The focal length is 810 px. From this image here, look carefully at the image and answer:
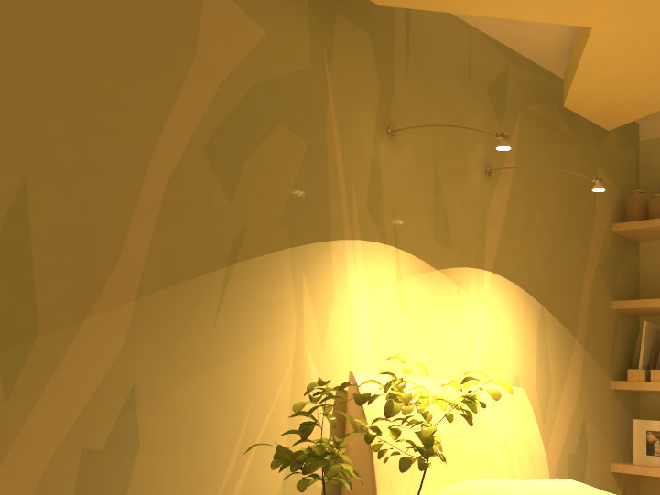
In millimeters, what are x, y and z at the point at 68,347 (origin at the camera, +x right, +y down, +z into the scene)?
(-680, 259, 2099)

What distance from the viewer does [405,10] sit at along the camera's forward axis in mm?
3180

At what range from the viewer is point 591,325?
3.95 m

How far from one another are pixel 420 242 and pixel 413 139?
397mm

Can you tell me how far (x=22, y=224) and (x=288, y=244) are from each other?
88cm

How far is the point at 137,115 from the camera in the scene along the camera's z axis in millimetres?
2309

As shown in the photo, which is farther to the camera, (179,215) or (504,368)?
(504,368)

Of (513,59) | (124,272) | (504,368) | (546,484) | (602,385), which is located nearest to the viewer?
(124,272)

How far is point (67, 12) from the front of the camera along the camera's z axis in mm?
2189

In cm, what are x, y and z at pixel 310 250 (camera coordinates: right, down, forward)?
(-6, 1, 272)

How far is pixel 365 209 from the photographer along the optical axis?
292cm

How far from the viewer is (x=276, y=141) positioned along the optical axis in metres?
2.66

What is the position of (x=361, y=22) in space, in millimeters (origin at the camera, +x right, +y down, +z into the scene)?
(114, -826, 2999)

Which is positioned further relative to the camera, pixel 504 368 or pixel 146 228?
pixel 504 368

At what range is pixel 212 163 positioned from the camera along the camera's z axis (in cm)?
247

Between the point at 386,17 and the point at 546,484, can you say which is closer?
the point at 546,484

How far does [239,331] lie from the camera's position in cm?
248

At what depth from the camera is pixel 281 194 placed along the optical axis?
2652mm

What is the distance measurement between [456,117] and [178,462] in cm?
182

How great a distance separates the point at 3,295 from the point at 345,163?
1.30 metres

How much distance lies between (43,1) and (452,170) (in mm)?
1732

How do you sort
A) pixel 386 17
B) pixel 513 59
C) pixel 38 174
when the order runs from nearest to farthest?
pixel 38 174, pixel 386 17, pixel 513 59

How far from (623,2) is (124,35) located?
1.63 meters
